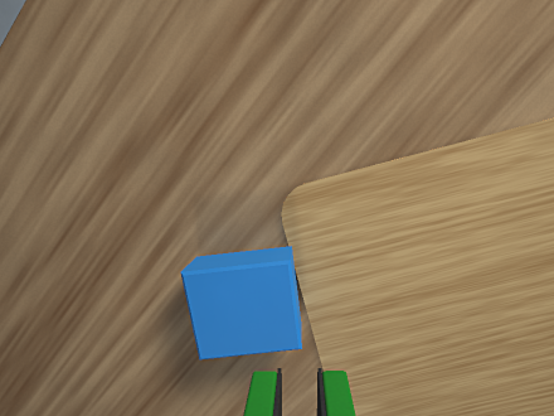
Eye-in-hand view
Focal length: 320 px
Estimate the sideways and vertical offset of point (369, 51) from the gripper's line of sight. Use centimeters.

right 3.0, up 10.4

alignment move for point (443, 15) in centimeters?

right 6.1, up 11.7

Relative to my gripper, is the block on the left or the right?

left

